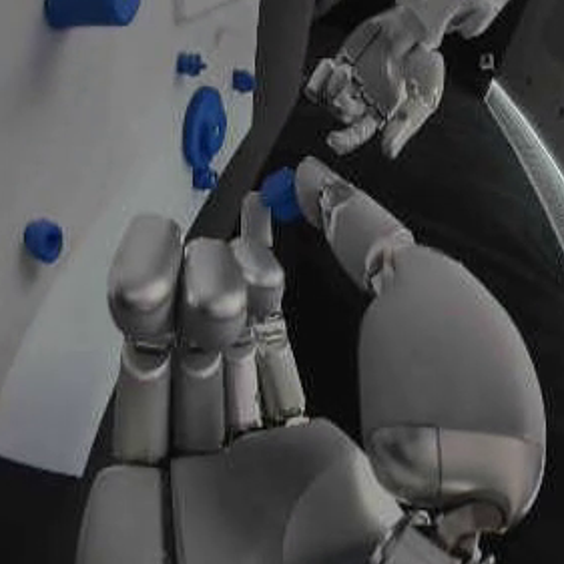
1. Out of the surface at (x=524, y=271) and the surface at (x=167, y=21), which is closer in?
Closer: the surface at (x=167, y=21)
2. Out of the surface at (x=546, y=233) and the surface at (x=91, y=378), which is closer in?
Closer: the surface at (x=91, y=378)
3. Out of the surface at (x=514, y=53) and the surface at (x=546, y=286), which is closer in?
Closer: the surface at (x=546, y=286)
4. Could you estimate how far the surface at (x=524, y=298) is from the camera in cm? A rough figure will do.
The depth is 96 centimetres.
5. Checking: how far is the surface at (x=546, y=286) from the surface at (x=546, y=233) in cm? A rough figure will do.
Close to 40 centimetres.
6. Measure how far the surface at (x=91, y=378) and the surface at (x=514, y=53) are from each other. [cm] A rough figure will do.
roughly 305 centimetres
7. Q: distance between the surface at (x=524, y=298) and the surface at (x=524, y=271) in cm? A rough figure will do.
About 15 centimetres apart.
